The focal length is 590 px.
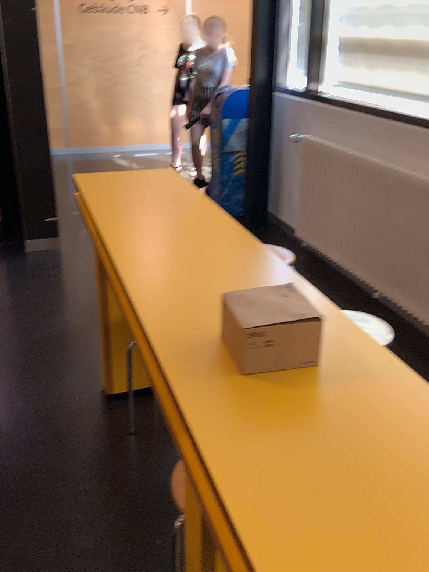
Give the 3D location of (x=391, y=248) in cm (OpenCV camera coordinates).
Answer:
(100, -21, 331)

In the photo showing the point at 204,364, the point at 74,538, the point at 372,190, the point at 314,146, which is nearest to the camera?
the point at 204,364

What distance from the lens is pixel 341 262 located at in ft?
12.8

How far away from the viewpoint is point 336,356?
1.28 meters

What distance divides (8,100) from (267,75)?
1.89 m

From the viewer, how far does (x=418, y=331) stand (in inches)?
128

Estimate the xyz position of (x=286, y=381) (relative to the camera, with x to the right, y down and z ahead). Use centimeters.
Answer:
(15, 19, 120)

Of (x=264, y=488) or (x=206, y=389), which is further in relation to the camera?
(x=206, y=389)

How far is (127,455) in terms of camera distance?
2.31 metres

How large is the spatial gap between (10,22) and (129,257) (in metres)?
2.75

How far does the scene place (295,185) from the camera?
14.5ft

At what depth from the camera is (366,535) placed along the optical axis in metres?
0.84

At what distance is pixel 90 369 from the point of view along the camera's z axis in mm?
2866

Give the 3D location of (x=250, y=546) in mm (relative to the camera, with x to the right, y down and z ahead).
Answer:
(50, 356, 824)

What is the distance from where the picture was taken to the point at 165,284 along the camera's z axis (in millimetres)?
1612

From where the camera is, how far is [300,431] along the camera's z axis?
3.45 feet

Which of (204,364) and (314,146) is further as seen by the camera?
(314,146)

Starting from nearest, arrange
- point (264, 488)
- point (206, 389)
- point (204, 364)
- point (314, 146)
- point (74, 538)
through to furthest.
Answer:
point (264, 488) → point (206, 389) → point (204, 364) → point (74, 538) → point (314, 146)

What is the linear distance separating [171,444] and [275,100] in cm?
309

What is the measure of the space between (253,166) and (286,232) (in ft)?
2.10

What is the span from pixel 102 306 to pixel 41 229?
198cm

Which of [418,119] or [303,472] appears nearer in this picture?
[303,472]

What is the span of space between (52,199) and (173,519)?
2912 mm
